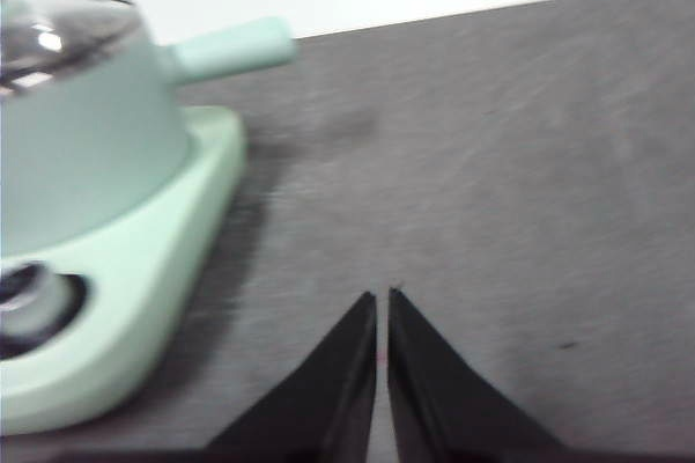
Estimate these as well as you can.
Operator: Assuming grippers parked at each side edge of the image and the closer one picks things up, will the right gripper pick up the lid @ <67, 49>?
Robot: no
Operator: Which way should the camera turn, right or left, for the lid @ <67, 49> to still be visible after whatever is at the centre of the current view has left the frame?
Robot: left
